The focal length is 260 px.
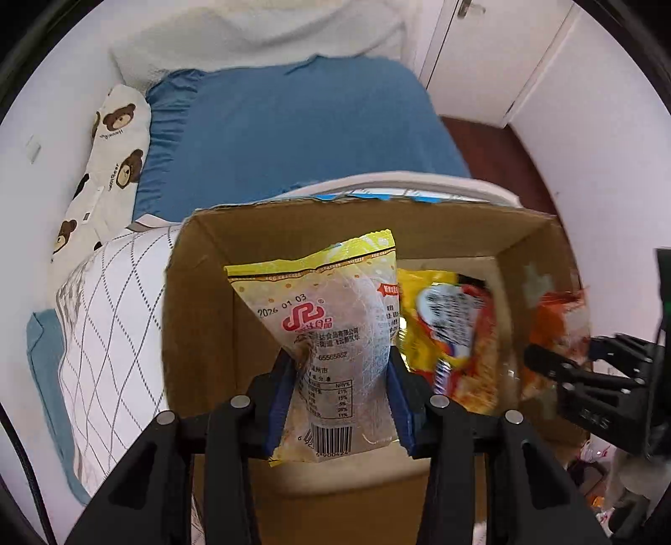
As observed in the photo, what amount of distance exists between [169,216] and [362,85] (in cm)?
87.9

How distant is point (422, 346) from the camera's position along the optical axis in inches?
8.41

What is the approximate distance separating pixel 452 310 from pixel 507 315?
0.354 feet

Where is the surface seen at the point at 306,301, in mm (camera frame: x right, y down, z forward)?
(-12, 6, 95)

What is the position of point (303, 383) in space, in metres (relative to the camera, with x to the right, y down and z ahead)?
(-0.015, 0.043, 0.106)

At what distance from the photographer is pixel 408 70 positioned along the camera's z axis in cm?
89.9

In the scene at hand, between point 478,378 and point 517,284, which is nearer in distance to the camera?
point 478,378

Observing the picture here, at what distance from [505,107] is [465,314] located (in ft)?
6.82

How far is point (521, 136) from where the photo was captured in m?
1.39

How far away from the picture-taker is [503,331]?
0.26 meters

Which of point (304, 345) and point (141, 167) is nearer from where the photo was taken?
point (304, 345)

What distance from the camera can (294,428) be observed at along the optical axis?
10.9cm

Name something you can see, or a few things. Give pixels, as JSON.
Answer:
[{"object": "yellow-and-clear snack packet", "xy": [331, 335]}]

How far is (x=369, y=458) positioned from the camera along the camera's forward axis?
0.667ft

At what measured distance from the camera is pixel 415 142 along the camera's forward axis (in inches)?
30.02

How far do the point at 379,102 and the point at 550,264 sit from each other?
90.6 cm

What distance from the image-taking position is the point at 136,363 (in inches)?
8.29

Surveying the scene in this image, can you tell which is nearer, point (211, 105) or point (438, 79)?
point (211, 105)
